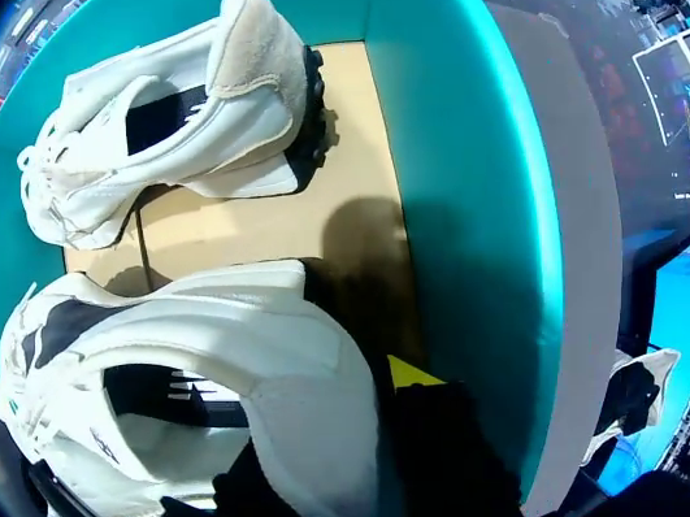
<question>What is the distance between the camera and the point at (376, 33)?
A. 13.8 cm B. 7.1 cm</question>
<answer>A</answer>
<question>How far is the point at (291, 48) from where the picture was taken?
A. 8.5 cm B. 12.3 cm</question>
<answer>A</answer>
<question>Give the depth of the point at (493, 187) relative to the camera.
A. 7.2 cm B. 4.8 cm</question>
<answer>A</answer>
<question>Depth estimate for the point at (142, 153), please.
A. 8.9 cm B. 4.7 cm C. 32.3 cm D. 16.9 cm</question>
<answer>A</answer>
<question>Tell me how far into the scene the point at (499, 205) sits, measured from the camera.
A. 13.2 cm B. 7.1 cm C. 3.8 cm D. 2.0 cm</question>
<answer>B</answer>
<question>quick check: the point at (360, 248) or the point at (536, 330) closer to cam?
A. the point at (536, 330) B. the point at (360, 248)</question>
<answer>A</answer>
